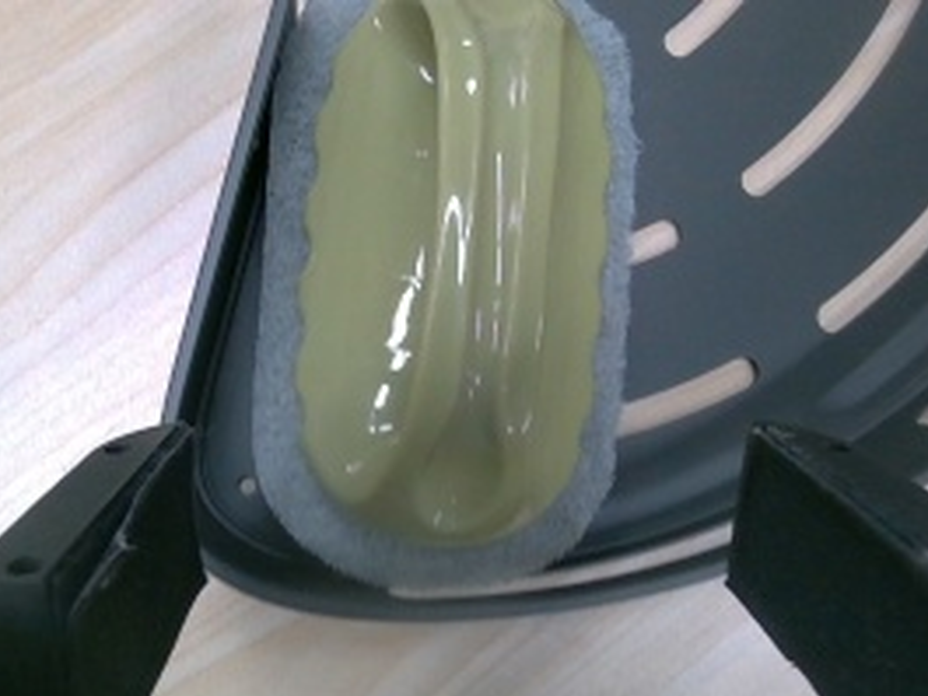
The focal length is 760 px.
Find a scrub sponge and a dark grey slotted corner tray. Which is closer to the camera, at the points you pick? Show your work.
Scrub sponge: pixel (435, 417), depth ~ 13.8 cm
Dark grey slotted corner tray: pixel (730, 295), depth ~ 19.3 cm
Comparison: 13.8 < 19.3
Closer to the camera: scrub sponge
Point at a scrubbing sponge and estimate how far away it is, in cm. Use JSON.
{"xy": [369, 543], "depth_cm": 15.6}
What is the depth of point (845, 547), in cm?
7.8
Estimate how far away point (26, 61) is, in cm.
17.4
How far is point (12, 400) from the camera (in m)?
0.175
